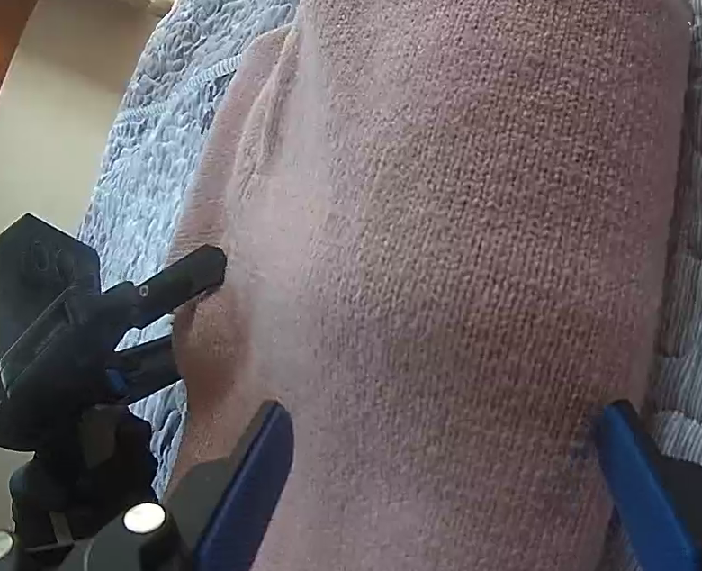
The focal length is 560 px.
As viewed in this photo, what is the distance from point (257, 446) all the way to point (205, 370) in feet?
0.478

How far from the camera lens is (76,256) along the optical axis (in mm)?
321

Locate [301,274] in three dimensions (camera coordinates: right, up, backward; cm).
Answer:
(-1.5, 0.3, -16.3)

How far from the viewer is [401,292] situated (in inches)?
5.20

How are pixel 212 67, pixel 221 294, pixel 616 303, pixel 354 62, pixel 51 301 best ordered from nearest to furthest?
1. pixel 616 303
2. pixel 354 62
3. pixel 221 294
4. pixel 51 301
5. pixel 212 67

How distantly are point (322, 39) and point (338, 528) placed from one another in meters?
0.153

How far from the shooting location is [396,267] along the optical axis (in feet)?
0.437

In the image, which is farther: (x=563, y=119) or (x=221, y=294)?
(x=221, y=294)

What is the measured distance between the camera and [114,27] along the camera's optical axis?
119.1cm

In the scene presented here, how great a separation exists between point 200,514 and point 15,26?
1432mm

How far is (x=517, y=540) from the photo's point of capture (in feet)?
0.394

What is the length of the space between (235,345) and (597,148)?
159mm

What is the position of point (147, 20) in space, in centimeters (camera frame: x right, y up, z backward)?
(-53.8, 65.1, -121.4)

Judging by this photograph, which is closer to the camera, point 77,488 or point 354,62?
point 354,62

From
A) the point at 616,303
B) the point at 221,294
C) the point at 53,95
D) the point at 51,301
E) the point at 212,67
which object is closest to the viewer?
the point at 616,303

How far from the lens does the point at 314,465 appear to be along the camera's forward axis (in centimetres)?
16.1

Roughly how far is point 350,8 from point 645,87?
95mm

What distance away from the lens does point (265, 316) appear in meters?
0.195

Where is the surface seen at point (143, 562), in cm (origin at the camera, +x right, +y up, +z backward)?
(-3.2, -4.1, -7.1)

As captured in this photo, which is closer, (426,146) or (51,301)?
(426,146)

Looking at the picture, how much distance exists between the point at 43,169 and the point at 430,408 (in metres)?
1.362

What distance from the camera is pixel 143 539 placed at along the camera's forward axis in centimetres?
7.5

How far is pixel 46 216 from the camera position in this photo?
48.11 inches
